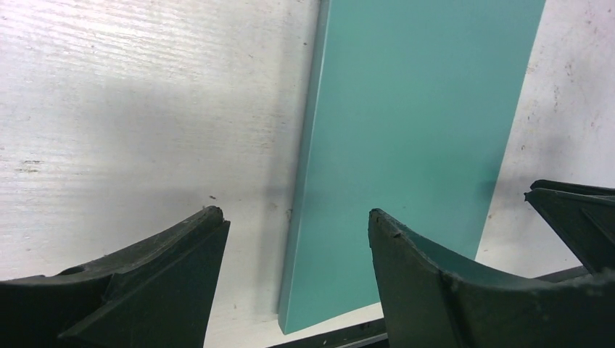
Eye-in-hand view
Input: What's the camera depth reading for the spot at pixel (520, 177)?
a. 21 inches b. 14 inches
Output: b. 14 inches
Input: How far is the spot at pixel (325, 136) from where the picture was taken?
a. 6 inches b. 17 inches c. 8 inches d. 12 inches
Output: c. 8 inches
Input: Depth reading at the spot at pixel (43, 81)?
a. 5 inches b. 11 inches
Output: a. 5 inches
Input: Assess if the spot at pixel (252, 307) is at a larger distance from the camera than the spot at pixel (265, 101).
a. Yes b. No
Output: a. Yes
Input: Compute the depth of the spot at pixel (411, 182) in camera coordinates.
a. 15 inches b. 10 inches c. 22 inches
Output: b. 10 inches
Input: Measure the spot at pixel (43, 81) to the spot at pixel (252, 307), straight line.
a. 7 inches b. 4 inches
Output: a. 7 inches
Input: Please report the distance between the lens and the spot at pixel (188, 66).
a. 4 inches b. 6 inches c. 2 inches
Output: b. 6 inches
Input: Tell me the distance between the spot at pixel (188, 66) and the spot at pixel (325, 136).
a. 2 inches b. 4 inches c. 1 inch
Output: b. 4 inches
